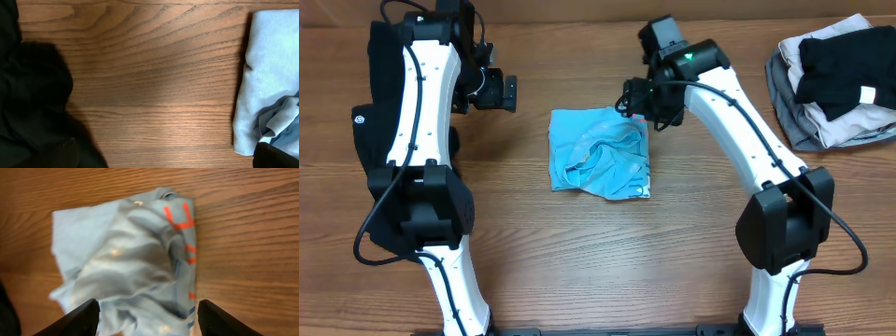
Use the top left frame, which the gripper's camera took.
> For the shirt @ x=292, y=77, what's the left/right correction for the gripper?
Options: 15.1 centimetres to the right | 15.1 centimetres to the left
15.1 centimetres to the right
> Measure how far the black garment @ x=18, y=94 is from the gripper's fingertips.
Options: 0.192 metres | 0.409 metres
0.192 metres
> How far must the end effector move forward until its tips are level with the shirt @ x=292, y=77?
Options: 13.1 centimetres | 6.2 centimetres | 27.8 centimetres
13.1 centimetres
